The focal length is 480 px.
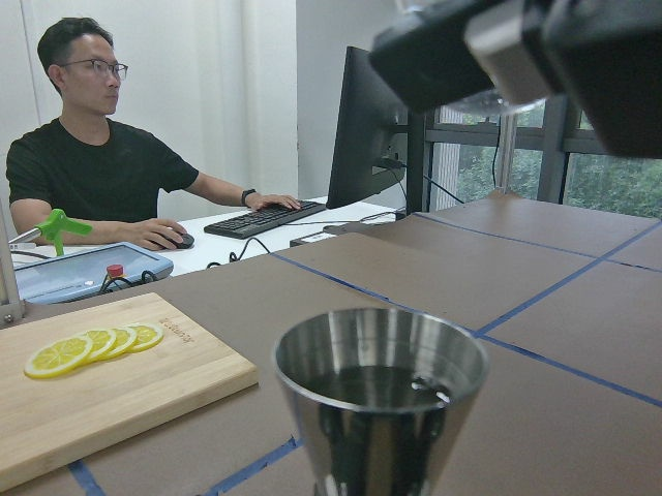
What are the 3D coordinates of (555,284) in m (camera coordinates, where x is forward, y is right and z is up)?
(0.701, 0.327, -0.050)

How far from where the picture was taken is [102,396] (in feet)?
1.300

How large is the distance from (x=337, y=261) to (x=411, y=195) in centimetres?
46.9

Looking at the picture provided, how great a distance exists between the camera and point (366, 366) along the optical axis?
0.555 ft

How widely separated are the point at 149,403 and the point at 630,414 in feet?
1.317

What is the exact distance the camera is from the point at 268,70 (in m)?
2.418

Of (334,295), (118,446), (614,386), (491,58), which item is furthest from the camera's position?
(334,295)

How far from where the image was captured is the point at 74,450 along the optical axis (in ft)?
1.135

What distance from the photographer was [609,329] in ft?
1.849

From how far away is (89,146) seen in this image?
1.427 m

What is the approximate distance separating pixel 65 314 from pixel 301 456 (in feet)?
1.134

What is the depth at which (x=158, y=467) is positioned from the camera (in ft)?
1.130

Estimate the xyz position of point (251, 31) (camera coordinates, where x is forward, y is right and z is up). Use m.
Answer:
(2.426, -0.402, 1.108)

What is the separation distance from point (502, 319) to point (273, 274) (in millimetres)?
333

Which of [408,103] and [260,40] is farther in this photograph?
[260,40]

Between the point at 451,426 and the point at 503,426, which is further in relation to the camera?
the point at 503,426

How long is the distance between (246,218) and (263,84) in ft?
4.218

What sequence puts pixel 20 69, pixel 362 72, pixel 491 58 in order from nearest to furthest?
pixel 491 58 < pixel 362 72 < pixel 20 69

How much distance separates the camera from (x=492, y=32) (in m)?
0.099

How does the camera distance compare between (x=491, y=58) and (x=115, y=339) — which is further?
(x=115, y=339)

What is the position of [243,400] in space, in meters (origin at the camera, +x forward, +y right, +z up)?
(0.423, -0.077, -0.132)

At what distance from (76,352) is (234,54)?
2.334 m

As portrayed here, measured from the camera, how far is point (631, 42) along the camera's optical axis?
0.237 ft
